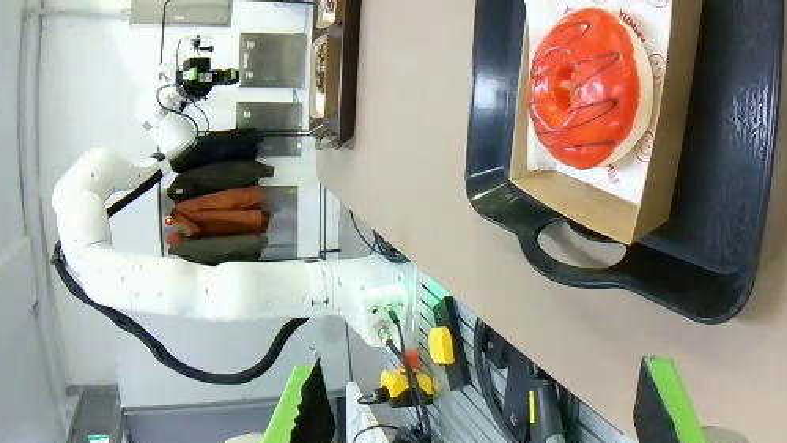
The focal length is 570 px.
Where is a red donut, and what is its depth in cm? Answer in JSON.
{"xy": [591, 74], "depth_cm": 30.0}
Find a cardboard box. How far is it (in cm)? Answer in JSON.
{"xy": [616, 218], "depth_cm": 31.4}
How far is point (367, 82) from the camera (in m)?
0.83
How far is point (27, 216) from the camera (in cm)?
344.5
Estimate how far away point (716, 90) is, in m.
0.27
